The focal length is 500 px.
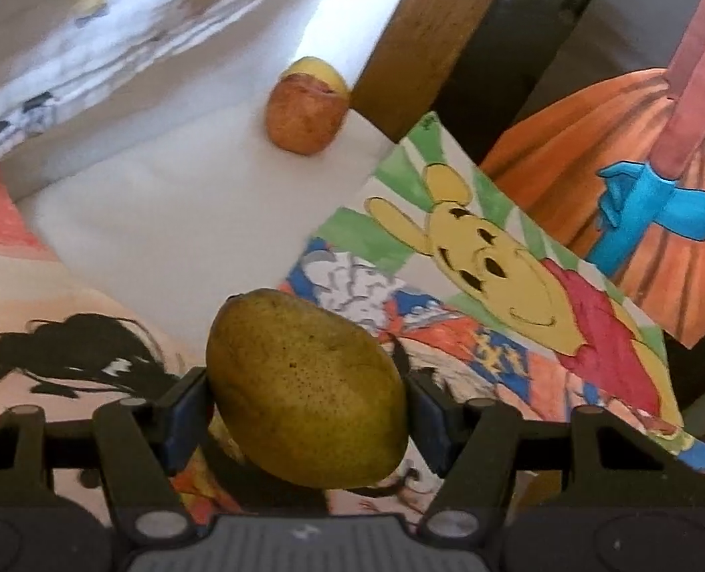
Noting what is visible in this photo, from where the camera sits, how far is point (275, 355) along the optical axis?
125mm

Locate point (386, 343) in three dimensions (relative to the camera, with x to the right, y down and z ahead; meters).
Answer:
(0.020, 0.032, 0.278)

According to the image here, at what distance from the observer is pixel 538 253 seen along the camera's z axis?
473mm

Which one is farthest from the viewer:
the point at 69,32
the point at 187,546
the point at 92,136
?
the point at 92,136

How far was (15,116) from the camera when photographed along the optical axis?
151 mm

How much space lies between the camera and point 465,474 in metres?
0.075

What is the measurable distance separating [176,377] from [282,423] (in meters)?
0.094

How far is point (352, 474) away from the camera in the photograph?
12.2cm

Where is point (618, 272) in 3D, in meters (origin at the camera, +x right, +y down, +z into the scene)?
(0.456, -0.018, 0.763)

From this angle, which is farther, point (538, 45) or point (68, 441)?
point (538, 45)

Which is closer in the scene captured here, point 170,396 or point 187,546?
point 187,546

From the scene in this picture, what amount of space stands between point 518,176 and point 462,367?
50.3 cm

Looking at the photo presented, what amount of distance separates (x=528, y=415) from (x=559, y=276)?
0.222 meters

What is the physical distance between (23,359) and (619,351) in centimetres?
47.1

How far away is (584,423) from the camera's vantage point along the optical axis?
0.090 metres

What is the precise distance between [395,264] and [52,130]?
229mm

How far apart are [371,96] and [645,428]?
1.259ft

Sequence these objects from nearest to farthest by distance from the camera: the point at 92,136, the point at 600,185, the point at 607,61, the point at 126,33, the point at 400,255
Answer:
1. the point at 126,33
2. the point at 92,136
3. the point at 400,255
4. the point at 607,61
5. the point at 600,185

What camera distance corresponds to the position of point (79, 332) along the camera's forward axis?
0.184 m

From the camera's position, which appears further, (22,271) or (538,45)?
(538,45)

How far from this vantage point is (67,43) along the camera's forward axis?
0.154m

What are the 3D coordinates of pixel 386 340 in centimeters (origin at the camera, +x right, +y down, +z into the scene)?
(1.9, 3.1, 28.0)

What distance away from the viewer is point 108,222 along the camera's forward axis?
0.234 metres
